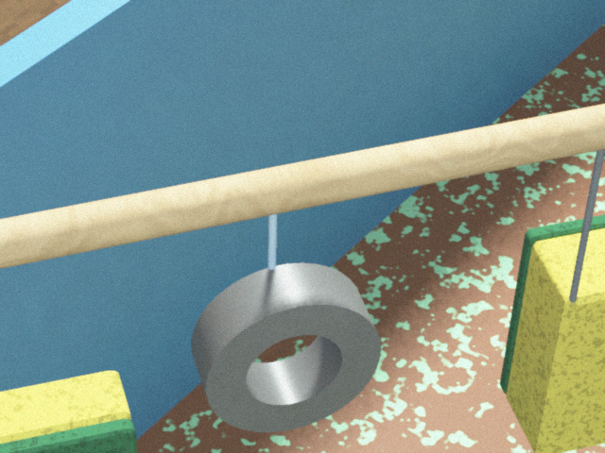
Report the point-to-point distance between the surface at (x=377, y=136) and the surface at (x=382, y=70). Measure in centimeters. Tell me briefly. Somewhere around 5.1 cm.
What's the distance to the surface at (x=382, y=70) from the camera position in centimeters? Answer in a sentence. The camera is 101.1 cm from the surface at (x=382, y=70).
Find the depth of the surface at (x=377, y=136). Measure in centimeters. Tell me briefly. 104.7 cm.
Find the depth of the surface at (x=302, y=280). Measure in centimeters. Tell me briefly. Estimated at 53.3 cm.
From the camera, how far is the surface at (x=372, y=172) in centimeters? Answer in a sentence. I'd estimate 51.5 cm.
